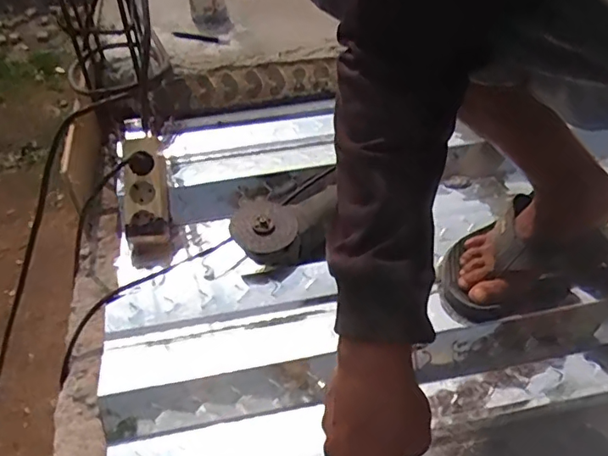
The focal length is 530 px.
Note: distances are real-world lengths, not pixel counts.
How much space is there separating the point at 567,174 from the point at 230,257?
1.501ft

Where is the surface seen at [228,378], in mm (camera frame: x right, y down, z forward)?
(-87, 173, 609)

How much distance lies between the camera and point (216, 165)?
2.756ft

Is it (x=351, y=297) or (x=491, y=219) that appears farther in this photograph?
(x=491, y=219)

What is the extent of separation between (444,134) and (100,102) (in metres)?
0.630

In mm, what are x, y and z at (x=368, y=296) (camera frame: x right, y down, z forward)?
(43, 46, 358)

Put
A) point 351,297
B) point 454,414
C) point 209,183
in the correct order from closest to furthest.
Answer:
point 351,297 → point 454,414 → point 209,183

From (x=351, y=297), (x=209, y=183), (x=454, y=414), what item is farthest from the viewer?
(x=209, y=183)

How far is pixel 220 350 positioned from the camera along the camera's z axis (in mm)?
626

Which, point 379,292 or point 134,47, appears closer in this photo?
point 379,292

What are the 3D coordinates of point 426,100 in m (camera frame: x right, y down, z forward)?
(0.087, -0.091, 0.380)

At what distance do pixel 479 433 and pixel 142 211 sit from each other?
527 millimetres

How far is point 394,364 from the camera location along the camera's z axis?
36.1 cm

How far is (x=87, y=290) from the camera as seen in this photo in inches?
29.16

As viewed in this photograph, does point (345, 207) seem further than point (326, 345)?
No

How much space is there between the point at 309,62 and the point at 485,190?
1.305 ft

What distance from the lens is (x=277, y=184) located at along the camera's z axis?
2.772ft

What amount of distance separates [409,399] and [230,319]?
0.336 meters

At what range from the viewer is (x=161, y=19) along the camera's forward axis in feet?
3.409

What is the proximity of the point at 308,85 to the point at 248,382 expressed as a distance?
614 millimetres

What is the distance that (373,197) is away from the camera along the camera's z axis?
1.197ft

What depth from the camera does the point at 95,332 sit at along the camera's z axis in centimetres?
67.8

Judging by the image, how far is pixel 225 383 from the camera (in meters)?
0.607
